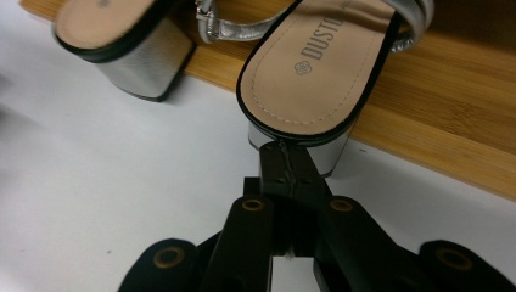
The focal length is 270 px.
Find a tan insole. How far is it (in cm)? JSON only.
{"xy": [306, 76], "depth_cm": 11.6}
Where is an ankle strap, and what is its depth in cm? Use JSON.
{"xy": [217, 28], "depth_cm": 14.1}
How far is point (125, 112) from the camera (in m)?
0.194
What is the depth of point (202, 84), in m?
0.187
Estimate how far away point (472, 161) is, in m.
0.132
